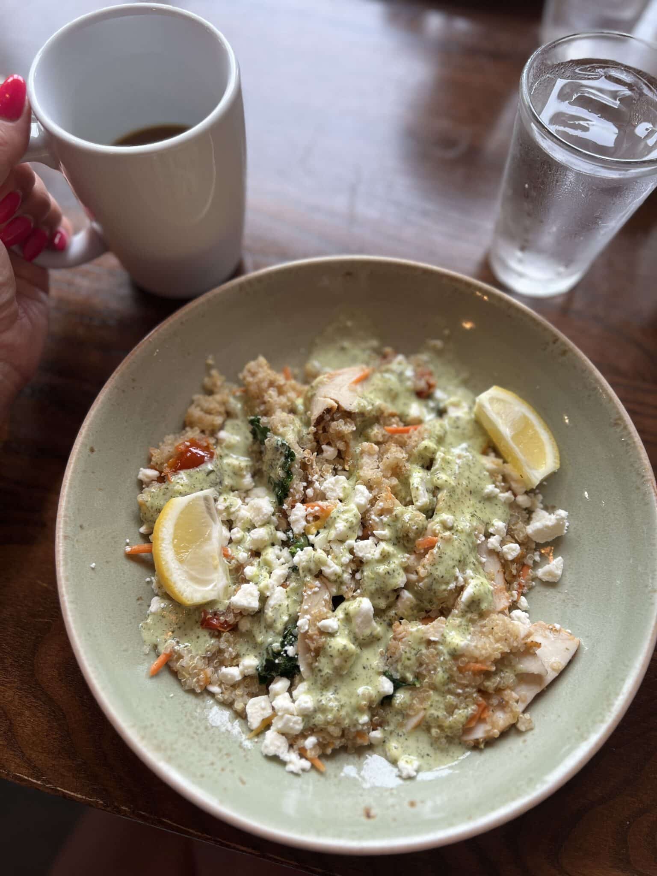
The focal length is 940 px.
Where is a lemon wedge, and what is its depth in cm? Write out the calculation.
Pixel: (190, 549)
Opposite edges: (185, 496), (196, 605)
Apparent size = sqrt((196 - 185)^2 + (605 - 496)^2) = 110 px
Physical size ≈ 4.3 cm
Distance = focal length * physical size / apparent size = 940 * 4.3 / 110 = 36.7 cm
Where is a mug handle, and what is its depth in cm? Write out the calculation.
Pixel: (81, 239)
Opposite edges: (32, 122), (80, 264)
Apparent size = sqrt((80 - 32)^2 + (264 - 122)^2) = 150 px
Physical size ≈ 7.0 cm
Distance = focal length * physical size / apparent size = 940 * 7.0 / 150 = 43.9 cm
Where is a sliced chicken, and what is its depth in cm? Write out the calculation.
Pixel: (527, 680)
Opposite edges: (478, 741), (565, 631)
Apparent size = sqrt((565 - 478)^2 + (741 - 631)^2) = 140 px
Physical size ≈ 5.4 cm
Distance = focal length * physical size / apparent size = 940 * 5.4 / 140 = 36.3 cm
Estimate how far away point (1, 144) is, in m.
0.370
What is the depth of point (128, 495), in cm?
39.5
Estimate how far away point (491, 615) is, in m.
0.368
